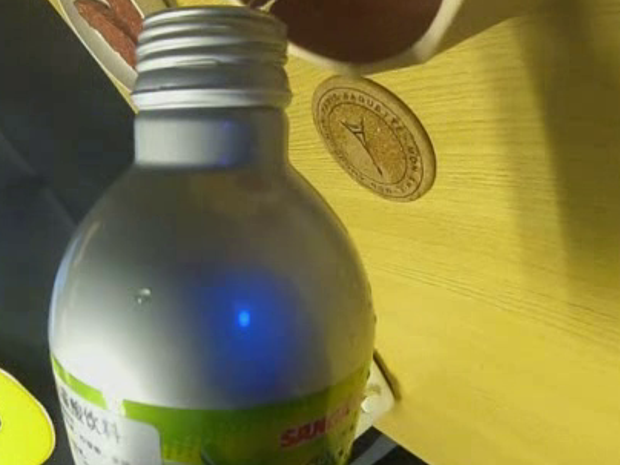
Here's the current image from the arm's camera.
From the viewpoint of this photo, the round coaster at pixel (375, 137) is 30.0 centimetres away.
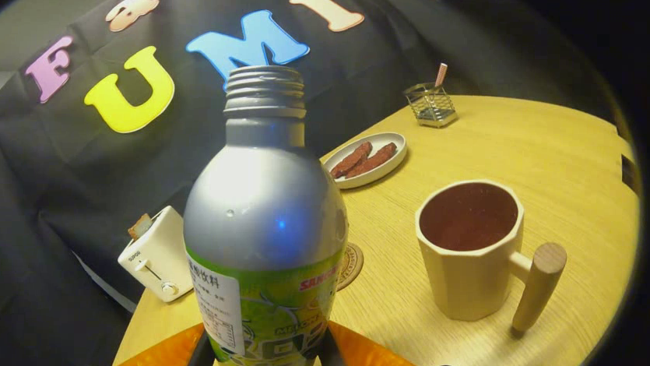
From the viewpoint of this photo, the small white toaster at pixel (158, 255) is 35.2 centimetres away.
